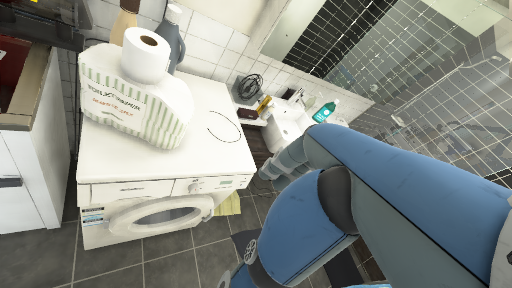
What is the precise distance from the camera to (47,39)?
0.643 metres

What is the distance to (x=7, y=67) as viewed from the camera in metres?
0.672

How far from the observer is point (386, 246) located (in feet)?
0.243

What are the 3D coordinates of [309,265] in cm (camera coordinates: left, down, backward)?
(-3.2, 7.2, -11.6)

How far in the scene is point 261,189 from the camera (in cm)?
195.9

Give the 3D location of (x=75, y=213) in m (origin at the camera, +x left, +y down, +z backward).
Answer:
(1.021, 0.393, -1.115)

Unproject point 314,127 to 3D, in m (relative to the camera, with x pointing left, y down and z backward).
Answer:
(-0.054, -0.015, -0.180)

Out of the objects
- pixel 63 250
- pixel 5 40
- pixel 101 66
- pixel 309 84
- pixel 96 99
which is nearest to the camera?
pixel 101 66

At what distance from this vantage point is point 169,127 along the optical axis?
60.7 centimetres

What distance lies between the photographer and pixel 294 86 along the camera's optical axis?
4.693 ft

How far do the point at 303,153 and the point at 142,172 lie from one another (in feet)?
1.864

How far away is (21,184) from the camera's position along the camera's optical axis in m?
0.660

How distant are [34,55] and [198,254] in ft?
4.202

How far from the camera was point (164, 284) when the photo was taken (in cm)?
114.4

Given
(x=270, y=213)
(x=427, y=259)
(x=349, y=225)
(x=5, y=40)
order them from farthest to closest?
1. (x=5, y=40)
2. (x=270, y=213)
3. (x=349, y=225)
4. (x=427, y=259)

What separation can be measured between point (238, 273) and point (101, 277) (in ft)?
4.315

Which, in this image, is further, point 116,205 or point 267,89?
point 267,89

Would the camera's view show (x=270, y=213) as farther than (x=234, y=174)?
No

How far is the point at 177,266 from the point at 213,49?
1289 millimetres

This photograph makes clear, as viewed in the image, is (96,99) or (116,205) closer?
(96,99)

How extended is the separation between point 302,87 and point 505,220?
132.7 centimetres

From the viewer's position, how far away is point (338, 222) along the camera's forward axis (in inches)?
4.09

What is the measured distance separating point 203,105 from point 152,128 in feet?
1.130
